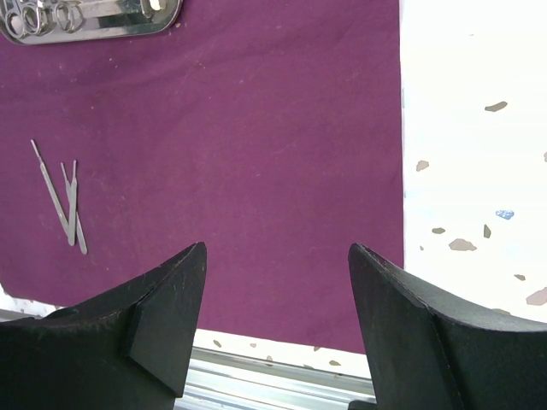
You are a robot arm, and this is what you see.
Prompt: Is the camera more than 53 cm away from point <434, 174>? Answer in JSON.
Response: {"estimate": false}

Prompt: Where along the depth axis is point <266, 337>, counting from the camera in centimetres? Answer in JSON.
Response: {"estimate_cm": 38.2}

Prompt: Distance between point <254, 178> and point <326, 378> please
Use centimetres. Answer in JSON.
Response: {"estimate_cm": 23.5}

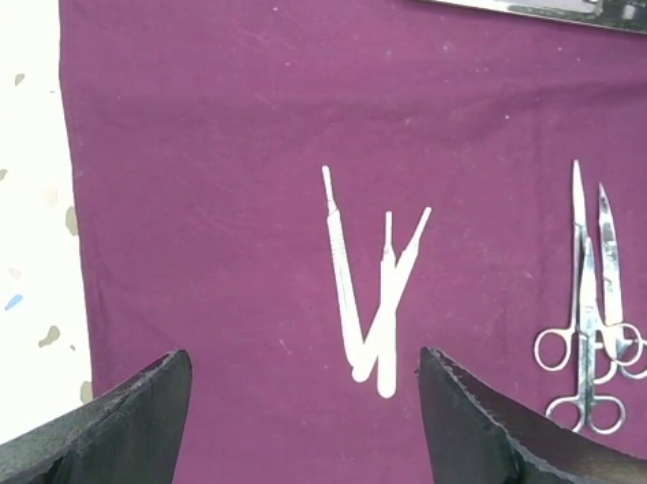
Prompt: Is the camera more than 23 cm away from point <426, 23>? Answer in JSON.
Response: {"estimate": true}

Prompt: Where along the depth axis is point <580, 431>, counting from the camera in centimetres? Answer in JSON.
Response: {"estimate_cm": 35.4}

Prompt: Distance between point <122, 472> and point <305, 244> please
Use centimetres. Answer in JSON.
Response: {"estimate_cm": 26.4}

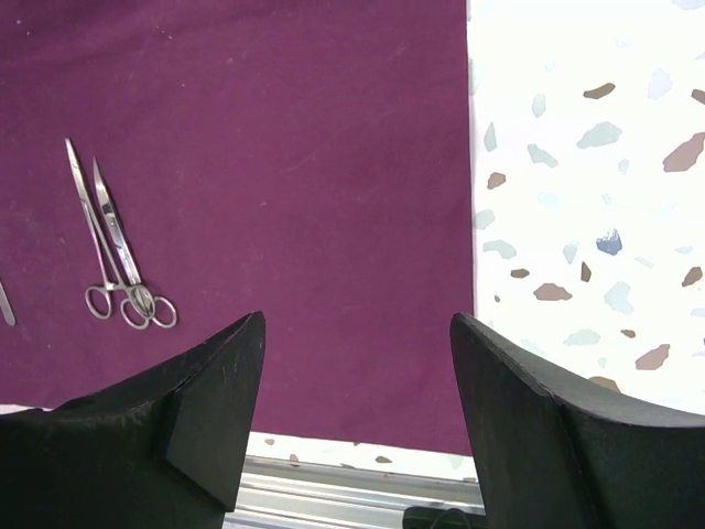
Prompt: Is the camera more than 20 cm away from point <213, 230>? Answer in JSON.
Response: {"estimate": true}

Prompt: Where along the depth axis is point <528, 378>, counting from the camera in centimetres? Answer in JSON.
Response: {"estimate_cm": 8.8}

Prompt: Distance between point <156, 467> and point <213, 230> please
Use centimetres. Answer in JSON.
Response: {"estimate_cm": 24.5}

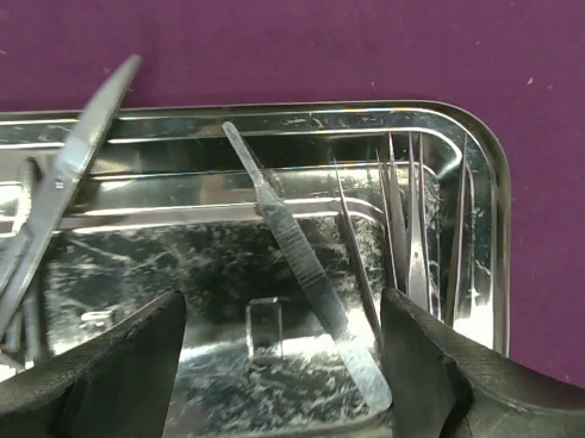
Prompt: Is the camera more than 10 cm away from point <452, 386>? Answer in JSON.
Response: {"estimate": false}

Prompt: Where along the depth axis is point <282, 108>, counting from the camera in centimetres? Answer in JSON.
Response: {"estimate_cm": 16.5}

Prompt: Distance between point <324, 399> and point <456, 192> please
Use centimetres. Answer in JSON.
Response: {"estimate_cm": 9.5}

